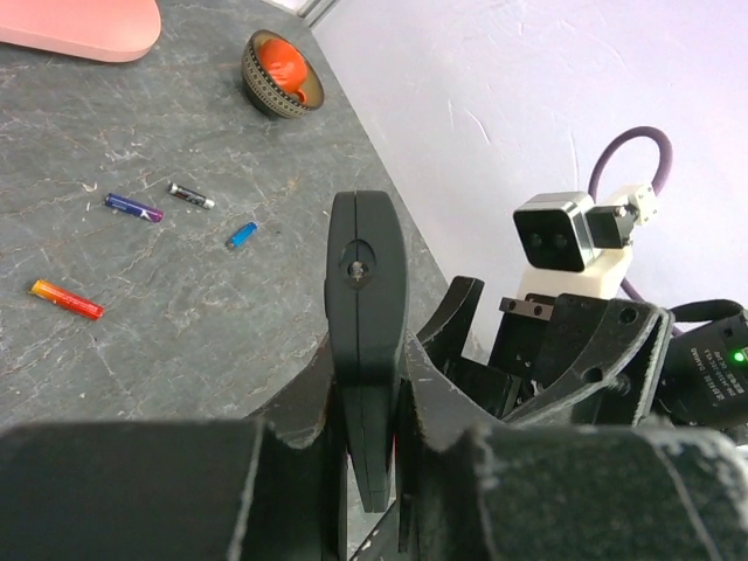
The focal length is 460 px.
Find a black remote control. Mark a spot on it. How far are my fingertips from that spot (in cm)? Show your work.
Where the fingertips would meet: at (373, 341), depth ≈ 14.9 cm
Black remote control: at (365, 317), depth ≈ 7.4 cm
Ahead = object depth - fingertip depth = 7.4 - 14.9 = -7.5 cm
Right of the fingertips ≈ 0.0 cm
Down from the fingertips ≈ -1.4 cm
Total distance = sqrt(ahead^2 + right^2 + down^2) = sqrt((-7.5)^2 + 0.0^2 + (-1.4)^2) = 7.6 cm
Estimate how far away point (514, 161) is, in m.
0.731
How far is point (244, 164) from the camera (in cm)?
51.4
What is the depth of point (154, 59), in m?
0.477
